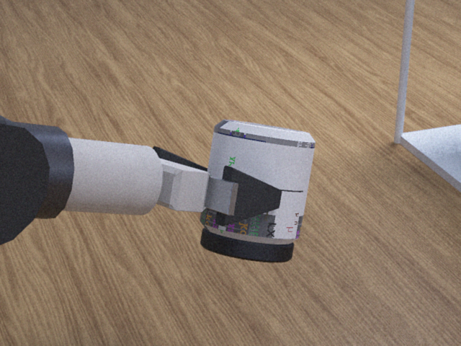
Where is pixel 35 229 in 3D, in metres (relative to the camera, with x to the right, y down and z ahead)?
(-0.246, 0.071, 1.299)

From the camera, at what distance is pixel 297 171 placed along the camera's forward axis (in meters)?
0.796

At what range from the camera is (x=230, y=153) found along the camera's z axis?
79.2 centimetres

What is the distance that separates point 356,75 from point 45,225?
0.716m

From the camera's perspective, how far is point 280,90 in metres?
1.735

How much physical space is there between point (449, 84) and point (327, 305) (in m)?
0.738

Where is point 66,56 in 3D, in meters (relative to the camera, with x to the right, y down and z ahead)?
(-0.299, -0.212, 1.878)

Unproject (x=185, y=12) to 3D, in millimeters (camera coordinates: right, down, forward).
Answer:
(-93, -331, 2125)

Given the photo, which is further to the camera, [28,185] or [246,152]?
[246,152]

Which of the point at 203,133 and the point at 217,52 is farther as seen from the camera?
the point at 217,52

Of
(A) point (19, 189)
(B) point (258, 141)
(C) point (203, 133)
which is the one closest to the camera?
(A) point (19, 189)

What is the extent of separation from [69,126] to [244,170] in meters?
0.849

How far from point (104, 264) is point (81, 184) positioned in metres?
0.534

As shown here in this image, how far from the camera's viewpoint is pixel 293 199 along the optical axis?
799mm

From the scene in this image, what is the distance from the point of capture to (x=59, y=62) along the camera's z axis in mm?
1850

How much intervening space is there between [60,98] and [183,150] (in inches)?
11.45

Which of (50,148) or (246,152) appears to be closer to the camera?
(50,148)

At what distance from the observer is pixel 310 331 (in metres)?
1.103

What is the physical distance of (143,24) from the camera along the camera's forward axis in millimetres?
2053

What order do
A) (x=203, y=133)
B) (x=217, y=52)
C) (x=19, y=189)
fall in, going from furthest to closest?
1. (x=217, y=52)
2. (x=203, y=133)
3. (x=19, y=189)

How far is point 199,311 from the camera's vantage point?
3.730 ft

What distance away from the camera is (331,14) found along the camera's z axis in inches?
83.62

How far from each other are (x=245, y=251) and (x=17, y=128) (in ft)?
0.744
